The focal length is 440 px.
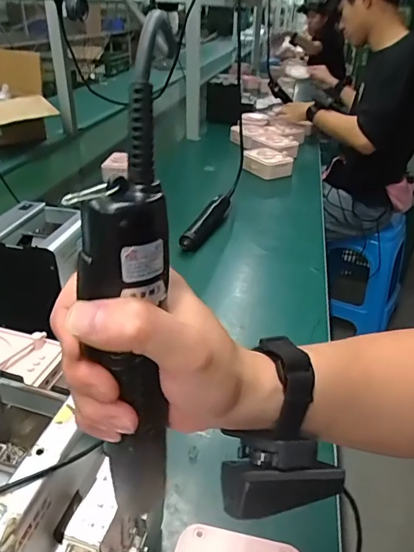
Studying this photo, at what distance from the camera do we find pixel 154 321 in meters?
0.188

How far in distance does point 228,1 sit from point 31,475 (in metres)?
1.816

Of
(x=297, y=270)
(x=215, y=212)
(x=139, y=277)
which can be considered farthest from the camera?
(x=215, y=212)

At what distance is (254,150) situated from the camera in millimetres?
1258

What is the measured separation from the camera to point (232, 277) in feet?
2.466

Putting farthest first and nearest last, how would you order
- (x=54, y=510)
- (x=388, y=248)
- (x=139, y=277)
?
(x=388, y=248) → (x=54, y=510) → (x=139, y=277)

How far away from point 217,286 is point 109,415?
20.11 inches

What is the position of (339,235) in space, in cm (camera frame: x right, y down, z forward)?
(46.7, -14.3, 155.3)

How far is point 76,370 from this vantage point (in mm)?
214

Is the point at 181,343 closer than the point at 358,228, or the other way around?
the point at 181,343

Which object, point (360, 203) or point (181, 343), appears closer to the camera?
point (181, 343)

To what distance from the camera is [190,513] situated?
1.340 feet

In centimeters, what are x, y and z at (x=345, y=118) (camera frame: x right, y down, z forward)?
(39.5, -44.8, 125.4)

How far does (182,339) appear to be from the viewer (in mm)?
197

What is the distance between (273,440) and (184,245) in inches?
23.15

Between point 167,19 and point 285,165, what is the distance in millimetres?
790

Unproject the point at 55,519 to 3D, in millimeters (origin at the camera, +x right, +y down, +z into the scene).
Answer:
(-109, 174, 315)

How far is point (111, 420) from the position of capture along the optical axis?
0.220m

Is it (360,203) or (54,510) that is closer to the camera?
(54,510)

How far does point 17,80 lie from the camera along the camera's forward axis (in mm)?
1498

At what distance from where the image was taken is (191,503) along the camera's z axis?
16.32 inches

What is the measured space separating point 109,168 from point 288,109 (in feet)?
2.217

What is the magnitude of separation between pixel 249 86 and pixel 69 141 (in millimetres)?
1223
